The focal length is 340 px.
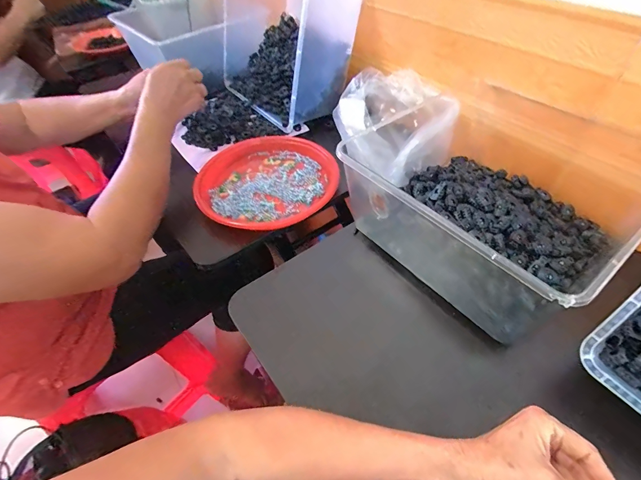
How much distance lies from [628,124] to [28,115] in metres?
1.049

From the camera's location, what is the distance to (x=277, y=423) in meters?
0.298

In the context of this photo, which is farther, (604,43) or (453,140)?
(453,140)

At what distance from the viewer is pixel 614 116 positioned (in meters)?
0.434

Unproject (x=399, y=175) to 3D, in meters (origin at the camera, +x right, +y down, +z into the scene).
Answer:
(0.126, -0.103, 0.546)

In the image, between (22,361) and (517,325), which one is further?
(22,361)

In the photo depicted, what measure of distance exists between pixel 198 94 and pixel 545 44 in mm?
526

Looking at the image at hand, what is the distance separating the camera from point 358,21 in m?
0.660

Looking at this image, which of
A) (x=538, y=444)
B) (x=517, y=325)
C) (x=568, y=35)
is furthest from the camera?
(x=568, y=35)

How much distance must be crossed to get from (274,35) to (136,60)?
827mm

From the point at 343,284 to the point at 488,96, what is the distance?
385mm

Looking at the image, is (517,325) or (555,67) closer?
(517,325)

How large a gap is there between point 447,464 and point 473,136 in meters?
0.514

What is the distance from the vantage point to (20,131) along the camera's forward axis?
2.514ft

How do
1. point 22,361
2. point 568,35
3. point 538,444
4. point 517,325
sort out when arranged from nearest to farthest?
point 538,444, point 517,325, point 568,35, point 22,361

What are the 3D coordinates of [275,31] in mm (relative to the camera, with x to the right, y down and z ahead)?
(-109, -506, 831)

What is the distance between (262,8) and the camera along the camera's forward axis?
0.819 m

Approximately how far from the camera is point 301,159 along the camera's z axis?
2.143 ft

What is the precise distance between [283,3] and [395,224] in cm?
70.8

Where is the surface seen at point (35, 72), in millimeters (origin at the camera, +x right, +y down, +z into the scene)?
(-1103, -649, 1335)

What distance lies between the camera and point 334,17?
24.26 inches

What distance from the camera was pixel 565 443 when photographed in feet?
0.899

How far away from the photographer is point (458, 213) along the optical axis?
0.439 metres
